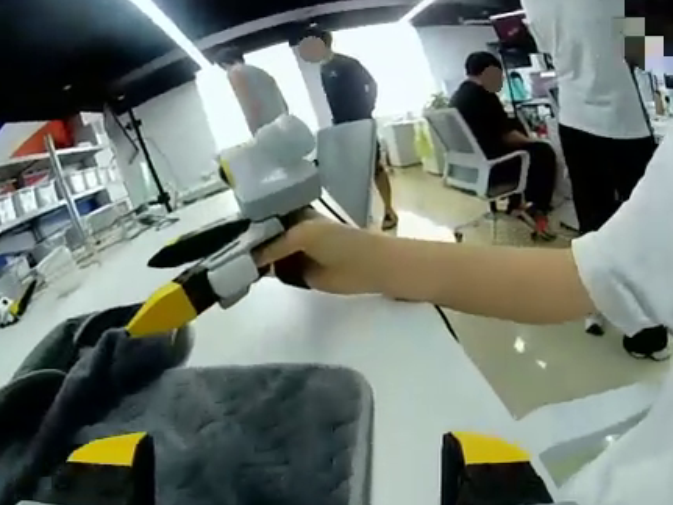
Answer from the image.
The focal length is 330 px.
- Quick one: the white table located at (414, 372) or the dark grey towel located at (242, 497), which is farther out from the camera?
- The white table.
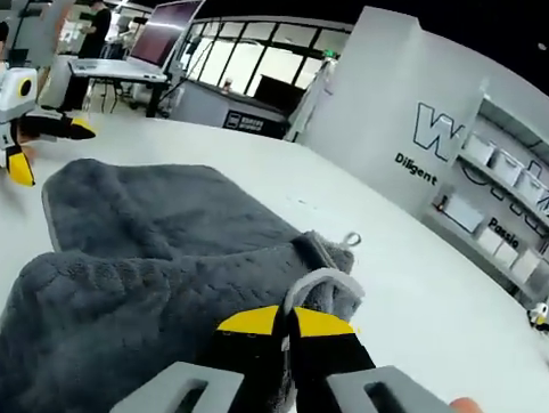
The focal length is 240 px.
- Quick one: the laptop located at (158, 39) or the spot at pixel (168, 316), which is farther out from the camera?
- The laptop located at (158, 39).
